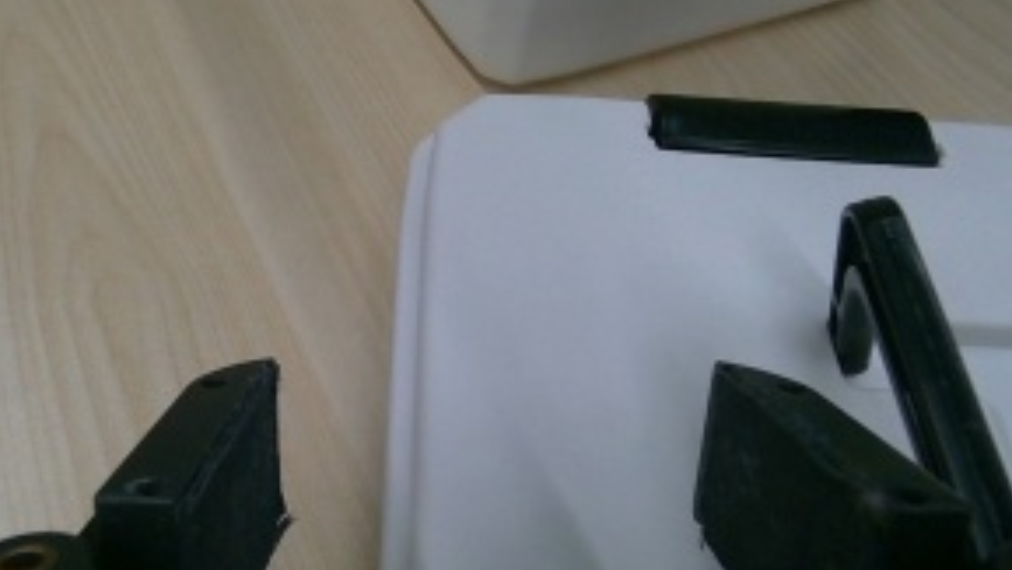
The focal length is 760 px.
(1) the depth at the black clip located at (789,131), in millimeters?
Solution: Maybe 177 mm.
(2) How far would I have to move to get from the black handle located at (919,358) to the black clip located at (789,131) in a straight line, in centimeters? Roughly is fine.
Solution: It comes to 9 cm.
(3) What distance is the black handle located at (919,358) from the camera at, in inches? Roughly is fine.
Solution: Maybe 4 in.
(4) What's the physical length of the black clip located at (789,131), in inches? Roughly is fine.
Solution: Maybe 3 in.
